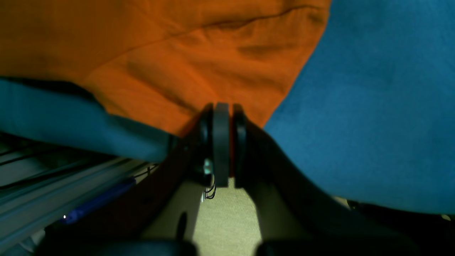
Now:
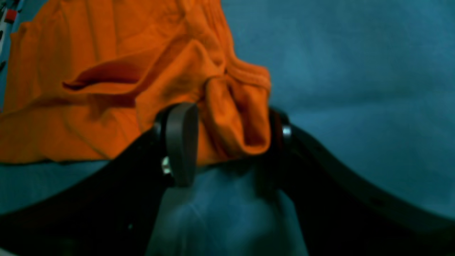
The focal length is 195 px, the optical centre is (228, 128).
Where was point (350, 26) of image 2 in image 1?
out of view
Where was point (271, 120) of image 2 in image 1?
on the gripper
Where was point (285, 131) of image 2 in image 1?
moved
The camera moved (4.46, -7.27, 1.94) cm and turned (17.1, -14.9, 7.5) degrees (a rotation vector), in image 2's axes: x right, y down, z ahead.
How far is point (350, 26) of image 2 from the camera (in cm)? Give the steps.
Same point in image 1: out of view, so can't triangulate
Depth by eye ≈ 10.7 cm
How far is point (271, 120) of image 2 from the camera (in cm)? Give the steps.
Same point in image 1: it moves with the camera, so can't triangulate
Depth by eye ≈ 9.4 cm
